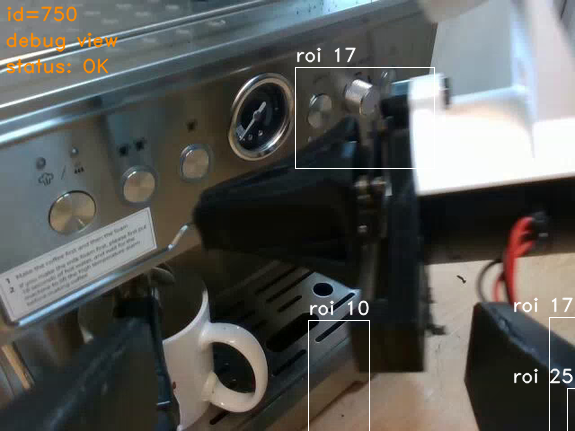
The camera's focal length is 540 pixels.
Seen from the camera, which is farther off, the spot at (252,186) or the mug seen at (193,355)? The mug seen at (193,355).
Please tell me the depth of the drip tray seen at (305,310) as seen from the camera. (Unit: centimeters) 47.5 centimetres.
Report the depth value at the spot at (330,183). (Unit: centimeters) 19.1 centimetres.
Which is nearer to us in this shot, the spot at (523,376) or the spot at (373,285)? The spot at (523,376).
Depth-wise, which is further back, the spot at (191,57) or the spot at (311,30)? The spot at (311,30).
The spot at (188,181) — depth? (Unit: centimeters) 25.5 centimetres.
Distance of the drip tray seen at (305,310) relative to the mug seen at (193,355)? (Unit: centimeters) 14.9 centimetres.
